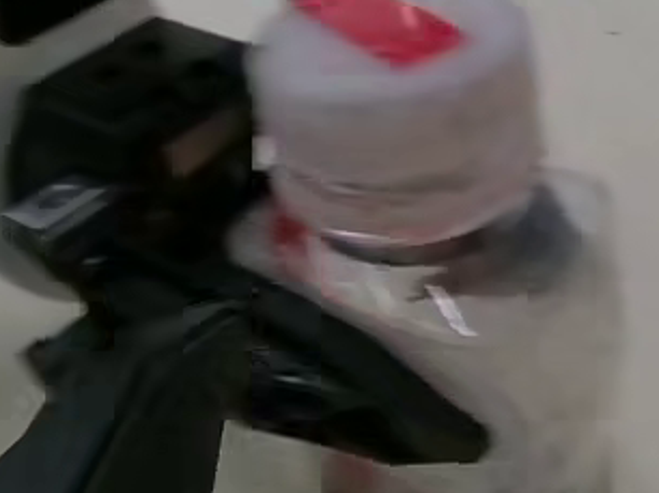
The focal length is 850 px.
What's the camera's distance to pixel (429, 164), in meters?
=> Around 0.103 m.
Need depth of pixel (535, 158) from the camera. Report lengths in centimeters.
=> It's 11.0 cm away.
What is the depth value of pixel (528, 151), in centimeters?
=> 10.8 cm from the camera.
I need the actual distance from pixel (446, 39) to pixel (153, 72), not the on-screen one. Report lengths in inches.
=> Straight line: 3.0 in.
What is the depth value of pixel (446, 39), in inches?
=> Close to 4.0 in.
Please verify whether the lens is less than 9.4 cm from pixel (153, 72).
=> no
